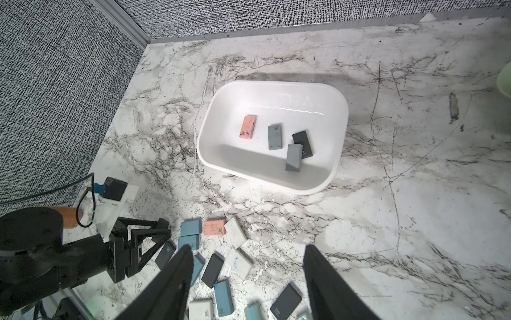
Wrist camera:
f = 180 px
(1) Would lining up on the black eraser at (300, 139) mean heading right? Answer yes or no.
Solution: yes
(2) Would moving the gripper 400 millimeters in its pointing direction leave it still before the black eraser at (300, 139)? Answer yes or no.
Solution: no
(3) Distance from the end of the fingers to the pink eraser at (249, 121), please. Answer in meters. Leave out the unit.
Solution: 0.306
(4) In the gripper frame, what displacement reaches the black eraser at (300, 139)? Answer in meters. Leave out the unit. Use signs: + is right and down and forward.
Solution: [0.092, 0.033, 0.241]
